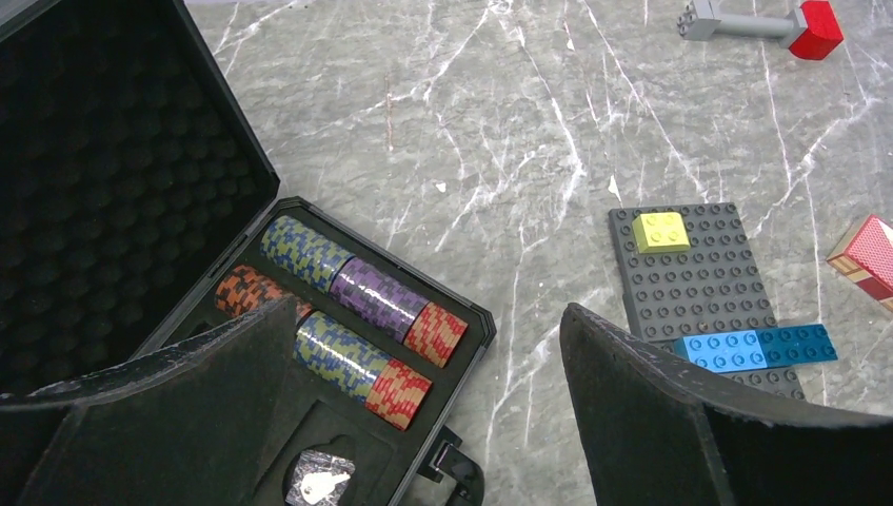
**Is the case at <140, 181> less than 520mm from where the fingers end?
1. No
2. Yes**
2. Yes

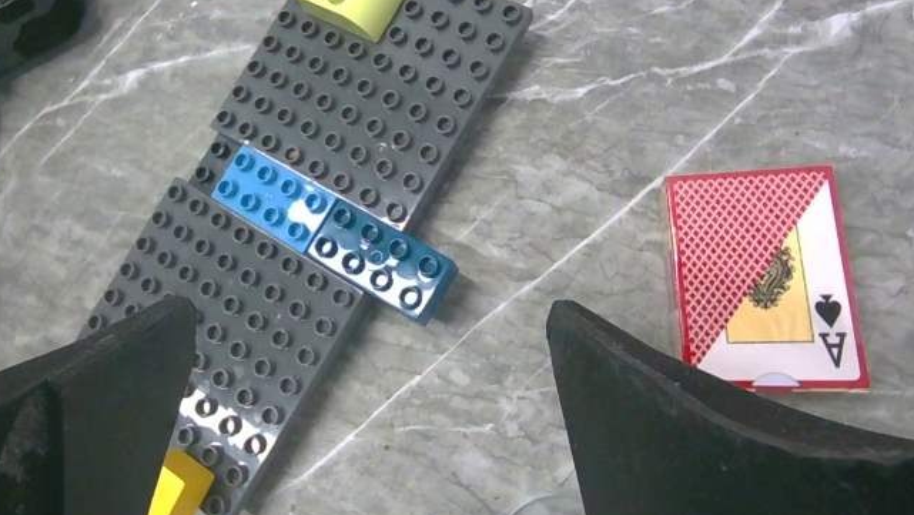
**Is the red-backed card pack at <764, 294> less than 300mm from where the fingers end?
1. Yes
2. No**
1. Yes

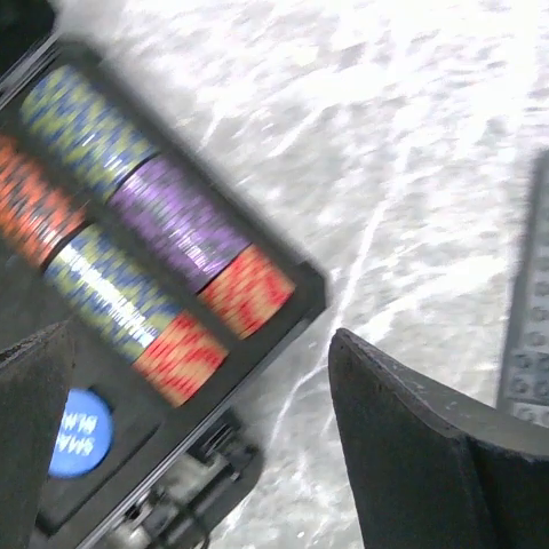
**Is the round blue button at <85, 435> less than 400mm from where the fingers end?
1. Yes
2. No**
1. Yes

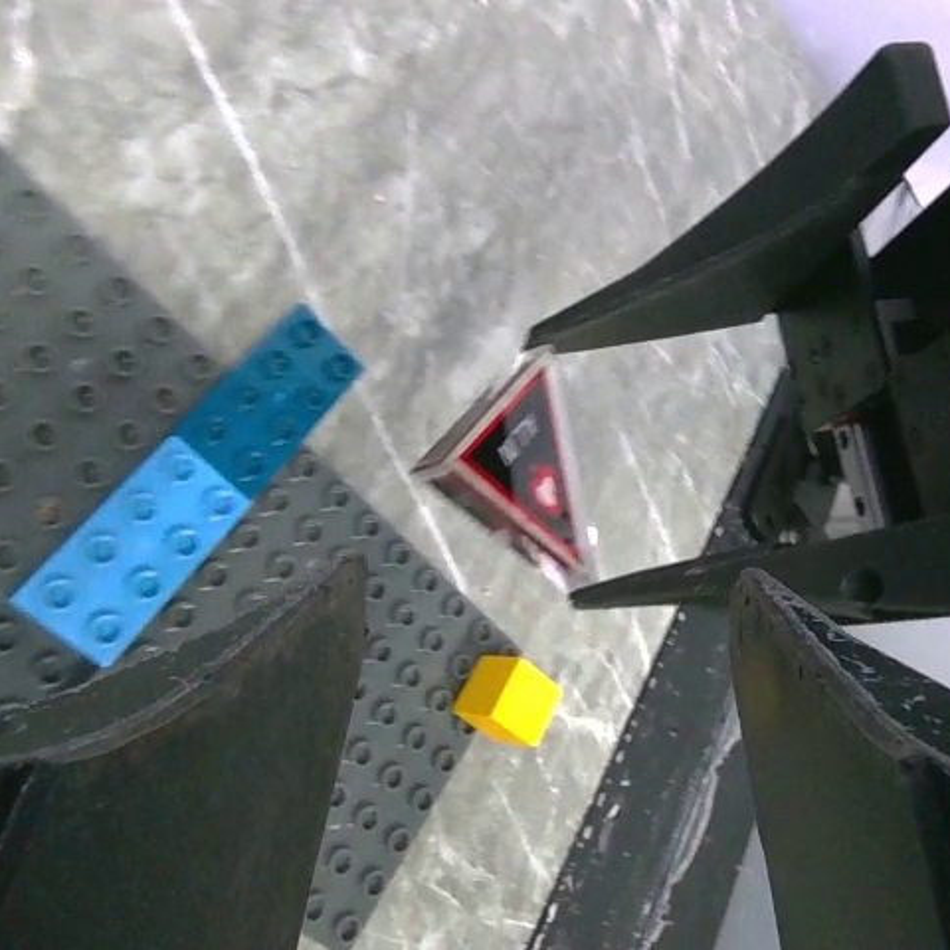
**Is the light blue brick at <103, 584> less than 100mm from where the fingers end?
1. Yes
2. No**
2. No

